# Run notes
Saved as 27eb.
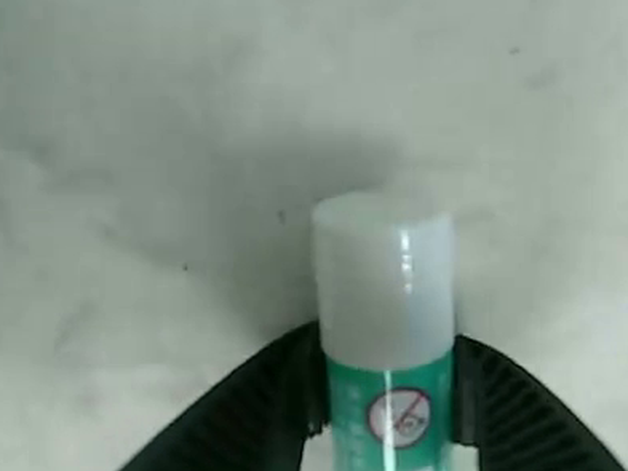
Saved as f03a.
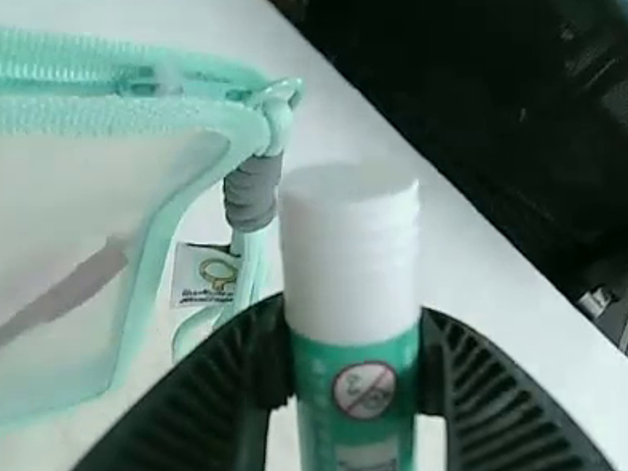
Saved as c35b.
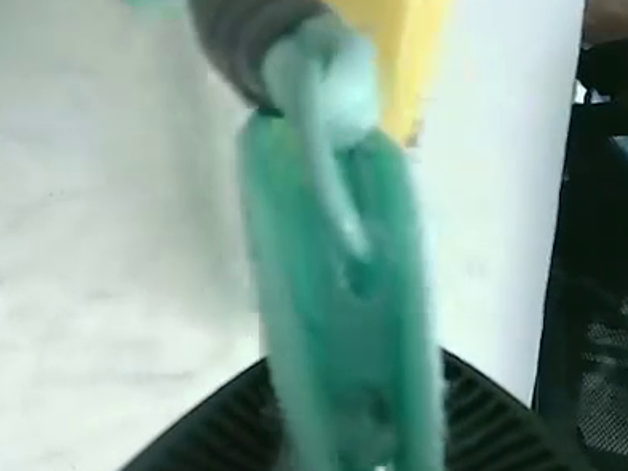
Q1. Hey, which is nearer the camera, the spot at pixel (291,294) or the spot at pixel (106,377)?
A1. spot at pixel (291,294)

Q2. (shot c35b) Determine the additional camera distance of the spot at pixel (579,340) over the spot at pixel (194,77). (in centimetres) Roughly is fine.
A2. 34

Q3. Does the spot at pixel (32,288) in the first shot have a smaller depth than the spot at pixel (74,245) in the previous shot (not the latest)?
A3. Yep.

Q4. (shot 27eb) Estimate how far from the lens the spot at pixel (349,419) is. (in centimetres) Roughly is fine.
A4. 12

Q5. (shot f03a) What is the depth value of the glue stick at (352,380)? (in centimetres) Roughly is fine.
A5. 12

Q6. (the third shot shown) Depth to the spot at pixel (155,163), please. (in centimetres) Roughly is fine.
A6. 29

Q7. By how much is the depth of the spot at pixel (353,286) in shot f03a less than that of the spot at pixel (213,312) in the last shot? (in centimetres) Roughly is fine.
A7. 20

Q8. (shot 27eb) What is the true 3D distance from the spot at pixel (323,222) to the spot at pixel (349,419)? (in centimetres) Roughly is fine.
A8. 3

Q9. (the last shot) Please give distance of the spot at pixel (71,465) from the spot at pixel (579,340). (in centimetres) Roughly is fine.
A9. 49

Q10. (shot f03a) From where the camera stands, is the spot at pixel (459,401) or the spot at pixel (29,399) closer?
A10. spot at pixel (459,401)

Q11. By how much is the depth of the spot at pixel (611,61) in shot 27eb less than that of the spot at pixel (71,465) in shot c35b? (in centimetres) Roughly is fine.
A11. 15

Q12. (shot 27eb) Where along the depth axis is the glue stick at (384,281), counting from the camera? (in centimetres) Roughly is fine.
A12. 11

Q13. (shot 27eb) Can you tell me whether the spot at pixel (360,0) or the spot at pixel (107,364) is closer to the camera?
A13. spot at pixel (360,0)

